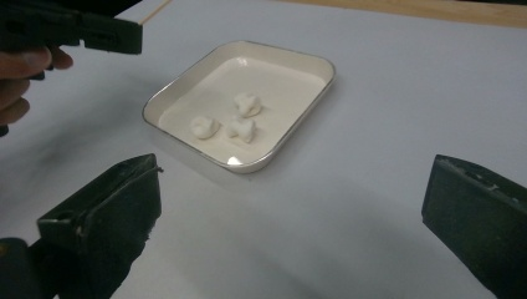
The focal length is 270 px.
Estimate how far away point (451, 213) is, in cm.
7.6
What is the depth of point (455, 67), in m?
0.250
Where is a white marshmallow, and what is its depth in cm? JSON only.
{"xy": [204, 123], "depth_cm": 24.0}
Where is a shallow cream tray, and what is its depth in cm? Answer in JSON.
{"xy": [287, 76], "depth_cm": 28.3}
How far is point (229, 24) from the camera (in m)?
0.396
